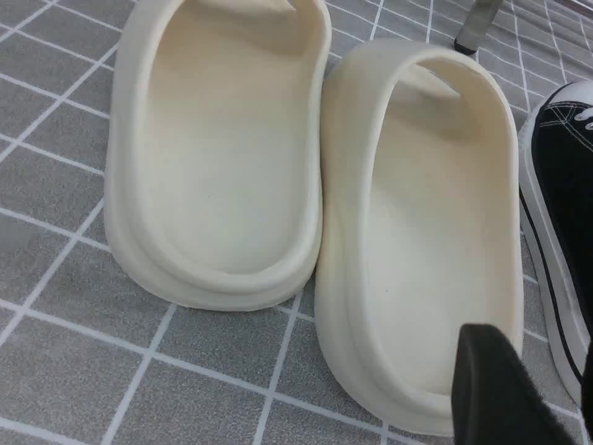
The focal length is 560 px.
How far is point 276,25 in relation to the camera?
356mm

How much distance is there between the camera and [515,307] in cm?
24.8

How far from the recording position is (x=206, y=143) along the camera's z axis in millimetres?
278

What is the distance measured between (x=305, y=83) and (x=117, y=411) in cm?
18.8

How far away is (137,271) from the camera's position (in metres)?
0.23

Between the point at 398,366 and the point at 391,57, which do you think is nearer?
the point at 398,366

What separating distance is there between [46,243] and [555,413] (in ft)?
0.78

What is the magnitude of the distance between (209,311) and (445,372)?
102mm

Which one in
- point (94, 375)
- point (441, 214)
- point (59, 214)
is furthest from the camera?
point (441, 214)

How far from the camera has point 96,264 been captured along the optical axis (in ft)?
0.79

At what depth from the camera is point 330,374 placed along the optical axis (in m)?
0.24

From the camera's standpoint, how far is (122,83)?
27.3 centimetres

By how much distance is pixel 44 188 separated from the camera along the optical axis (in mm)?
258

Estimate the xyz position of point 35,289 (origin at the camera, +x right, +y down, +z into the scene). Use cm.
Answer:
(-10.1, 2.6, 22.4)

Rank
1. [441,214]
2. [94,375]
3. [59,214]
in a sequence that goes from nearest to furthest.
[94,375] < [59,214] < [441,214]

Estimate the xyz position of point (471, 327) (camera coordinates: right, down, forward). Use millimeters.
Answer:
(35, 21, 109)

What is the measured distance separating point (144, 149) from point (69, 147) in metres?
0.06

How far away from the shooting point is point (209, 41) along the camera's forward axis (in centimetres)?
33.1

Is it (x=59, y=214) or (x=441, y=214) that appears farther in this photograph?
(x=441, y=214)

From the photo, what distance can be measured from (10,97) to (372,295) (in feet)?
0.67

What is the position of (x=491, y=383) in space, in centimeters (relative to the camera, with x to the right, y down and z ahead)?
(3.1, 2.5, 8.6)

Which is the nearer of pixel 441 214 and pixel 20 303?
pixel 20 303

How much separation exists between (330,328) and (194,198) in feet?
0.27
